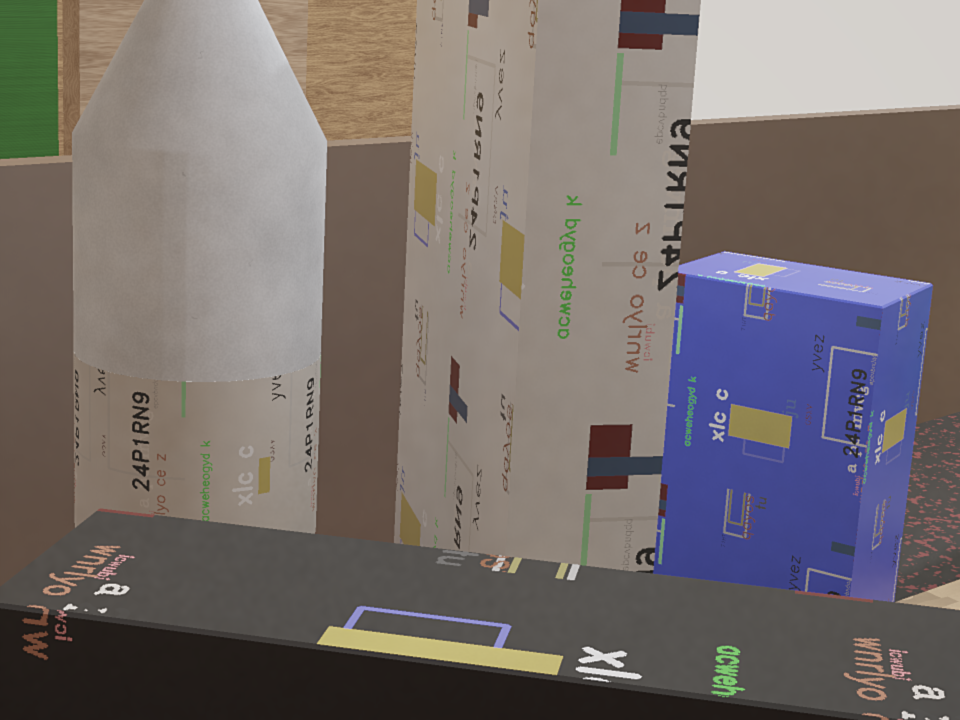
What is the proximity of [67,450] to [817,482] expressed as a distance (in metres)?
0.372

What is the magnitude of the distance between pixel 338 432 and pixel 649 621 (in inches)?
24.27

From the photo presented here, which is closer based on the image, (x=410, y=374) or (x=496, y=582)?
(x=496, y=582)

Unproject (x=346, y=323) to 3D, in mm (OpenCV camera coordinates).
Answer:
(-75, -21, 936)

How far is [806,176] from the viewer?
1.215m

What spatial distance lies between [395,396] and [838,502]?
1.172 feet

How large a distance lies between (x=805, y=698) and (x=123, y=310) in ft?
1.038

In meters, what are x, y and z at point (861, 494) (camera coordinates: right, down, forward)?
(0.154, 0.054, 0.671)

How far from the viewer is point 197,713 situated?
1.089ft

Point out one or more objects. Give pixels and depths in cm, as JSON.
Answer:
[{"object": "box", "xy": [790, 425], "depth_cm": 68.2}]

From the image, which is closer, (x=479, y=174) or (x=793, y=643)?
(x=793, y=643)

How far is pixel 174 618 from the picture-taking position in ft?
1.091

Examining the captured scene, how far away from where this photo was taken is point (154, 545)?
1.216 ft

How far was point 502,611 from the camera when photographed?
0.345 m

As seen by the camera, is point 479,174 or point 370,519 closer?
point 479,174

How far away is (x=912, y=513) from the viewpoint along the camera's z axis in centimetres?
94.9

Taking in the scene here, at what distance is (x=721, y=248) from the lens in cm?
116.2

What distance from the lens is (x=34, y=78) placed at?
2901 millimetres
